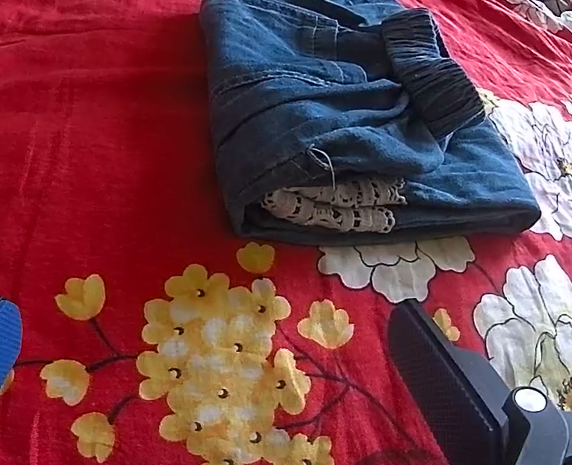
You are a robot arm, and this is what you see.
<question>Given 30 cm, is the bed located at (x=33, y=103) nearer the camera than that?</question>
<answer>yep</answer>
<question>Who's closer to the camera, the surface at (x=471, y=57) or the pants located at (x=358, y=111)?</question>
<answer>Of the two, the surface at (x=471, y=57) and the pants located at (x=358, y=111), the one nearest the camera is the pants located at (x=358, y=111).</answer>
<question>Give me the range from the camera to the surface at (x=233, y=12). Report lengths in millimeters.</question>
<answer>From the lens, the surface at (x=233, y=12) is about 234 mm away.</answer>
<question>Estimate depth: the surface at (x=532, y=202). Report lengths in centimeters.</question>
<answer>The distance from the camera to the surface at (x=532, y=202) is 23.0 cm.</answer>
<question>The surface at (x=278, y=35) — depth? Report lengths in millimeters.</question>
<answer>Measured from the camera, the surface at (x=278, y=35) is 246 mm away.</answer>
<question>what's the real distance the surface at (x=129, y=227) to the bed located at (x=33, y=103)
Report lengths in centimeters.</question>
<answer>The vector from the surface at (x=129, y=227) to the bed located at (x=33, y=103) has a length of 9.6 cm.</answer>
